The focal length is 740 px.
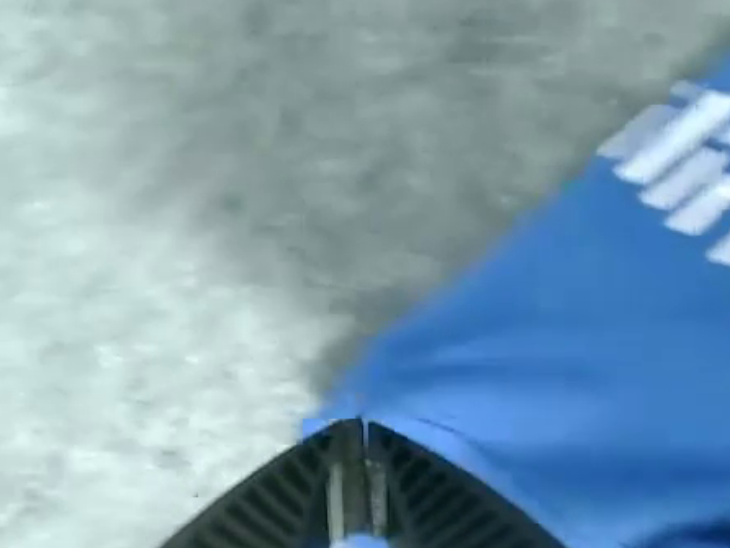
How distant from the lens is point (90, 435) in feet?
0.52

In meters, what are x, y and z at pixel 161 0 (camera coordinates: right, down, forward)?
(-0.035, -0.047, 0.133)

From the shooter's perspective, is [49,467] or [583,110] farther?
[49,467]

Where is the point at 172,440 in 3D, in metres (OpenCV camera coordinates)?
(-0.040, 0.035, 0.156)

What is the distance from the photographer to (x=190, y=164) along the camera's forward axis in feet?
0.46

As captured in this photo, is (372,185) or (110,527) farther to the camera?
(110,527)

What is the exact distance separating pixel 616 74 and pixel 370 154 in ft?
0.14

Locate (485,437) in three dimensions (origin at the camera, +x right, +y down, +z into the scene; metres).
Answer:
(0.023, 0.031, 0.138)

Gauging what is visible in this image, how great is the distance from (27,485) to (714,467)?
141 mm

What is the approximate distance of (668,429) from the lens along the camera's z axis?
0.13 meters

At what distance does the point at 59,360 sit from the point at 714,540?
13.4cm

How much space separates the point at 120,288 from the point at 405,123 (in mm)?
64

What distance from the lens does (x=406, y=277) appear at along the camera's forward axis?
140 mm

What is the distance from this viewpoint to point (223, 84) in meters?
0.14

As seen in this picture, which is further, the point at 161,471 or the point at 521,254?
the point at 161,471

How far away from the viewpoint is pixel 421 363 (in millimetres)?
141

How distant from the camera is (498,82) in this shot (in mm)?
129

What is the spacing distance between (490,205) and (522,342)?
0.088 feet

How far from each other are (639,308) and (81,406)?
114 mm

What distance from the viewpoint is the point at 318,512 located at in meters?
0.11

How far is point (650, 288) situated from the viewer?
13.3cm
